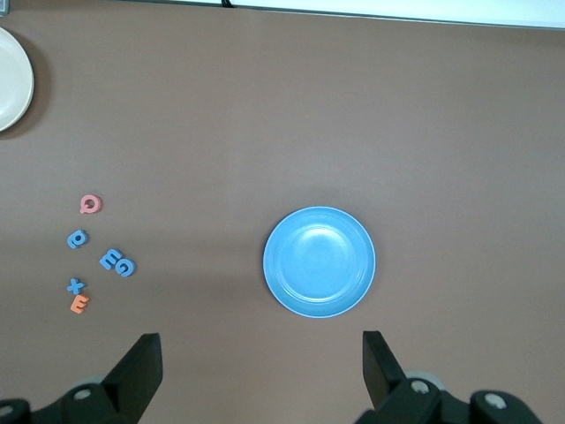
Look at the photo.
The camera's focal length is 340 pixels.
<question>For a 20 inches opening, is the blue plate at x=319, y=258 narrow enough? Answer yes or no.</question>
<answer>Yes</answer>
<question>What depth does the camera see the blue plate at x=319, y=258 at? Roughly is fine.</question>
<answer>Approx. 62 centimeters</answer>
